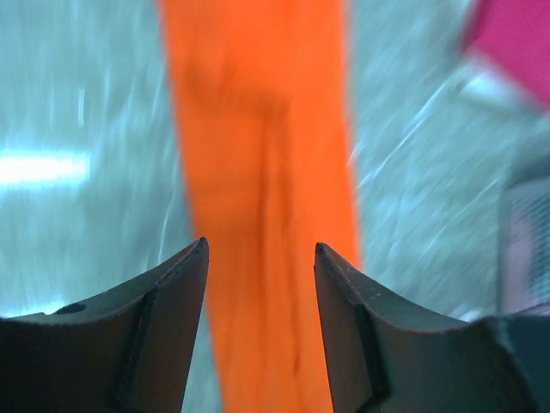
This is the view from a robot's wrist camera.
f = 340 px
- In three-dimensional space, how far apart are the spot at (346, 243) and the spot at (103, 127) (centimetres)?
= 28.3
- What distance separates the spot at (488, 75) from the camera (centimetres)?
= 46.7
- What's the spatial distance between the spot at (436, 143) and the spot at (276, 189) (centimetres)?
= 26.9
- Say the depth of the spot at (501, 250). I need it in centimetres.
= 55.7
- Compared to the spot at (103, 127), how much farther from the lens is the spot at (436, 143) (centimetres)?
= 19.4
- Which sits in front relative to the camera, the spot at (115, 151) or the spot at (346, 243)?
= spot at (115, 151)
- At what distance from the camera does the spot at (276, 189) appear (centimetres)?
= 35.0
